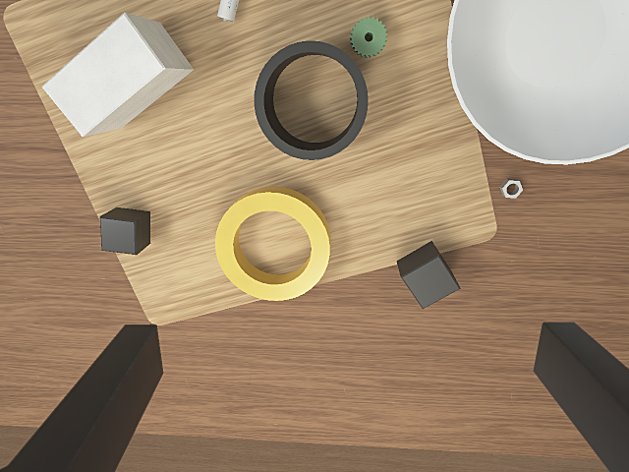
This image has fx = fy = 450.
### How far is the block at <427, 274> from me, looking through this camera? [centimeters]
41.2 cm.

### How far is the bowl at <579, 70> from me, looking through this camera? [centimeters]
37.9 cm.

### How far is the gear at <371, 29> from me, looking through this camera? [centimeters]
36.9 cm.

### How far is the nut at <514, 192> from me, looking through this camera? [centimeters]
41.8 cm.

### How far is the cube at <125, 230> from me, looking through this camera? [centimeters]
42.5 cm.

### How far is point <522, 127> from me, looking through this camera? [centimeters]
38.2 cm.

